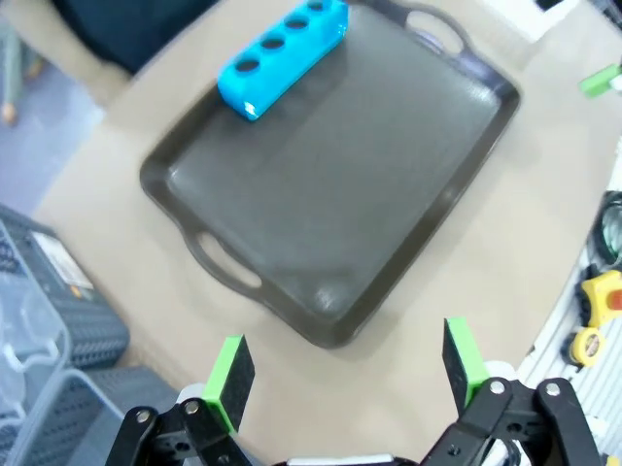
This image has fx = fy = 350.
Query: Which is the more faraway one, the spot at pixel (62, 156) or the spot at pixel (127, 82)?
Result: spot at pixel (62, 156)
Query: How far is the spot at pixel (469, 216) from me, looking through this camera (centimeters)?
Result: 36.8
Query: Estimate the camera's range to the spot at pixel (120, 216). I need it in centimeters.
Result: 37.3
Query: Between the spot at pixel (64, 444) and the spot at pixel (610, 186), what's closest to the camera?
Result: spot at pixel (64, 444)
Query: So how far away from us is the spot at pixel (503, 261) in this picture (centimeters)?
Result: 35.9
